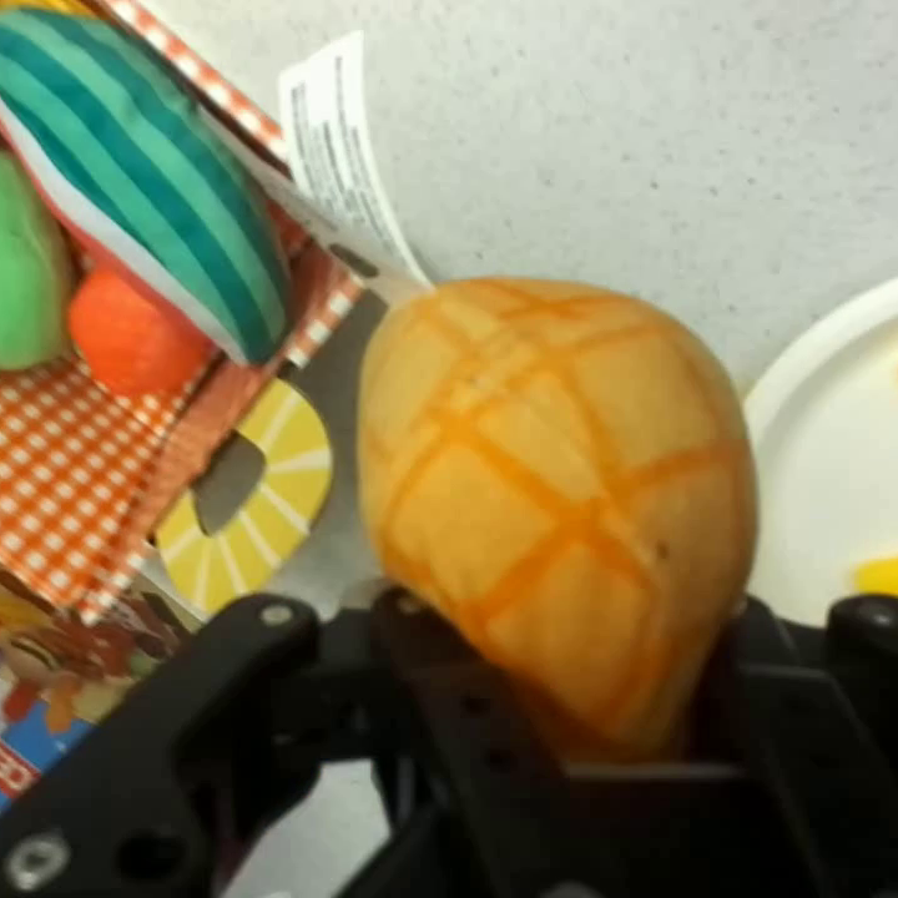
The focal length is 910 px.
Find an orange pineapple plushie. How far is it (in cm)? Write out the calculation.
Pixel: (555, 453)
Opposite edges: (366, 519), (755, 519)
Size in pixels = 755 - 366 = 389 px
Physical size ≈ 5.4 cm
Depth = focal length · physical size / size in pixels = 910 · 5.4 / 389 = 12.6 cm
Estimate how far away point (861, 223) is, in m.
0.305
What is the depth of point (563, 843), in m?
0.075
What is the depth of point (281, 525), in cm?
26.9
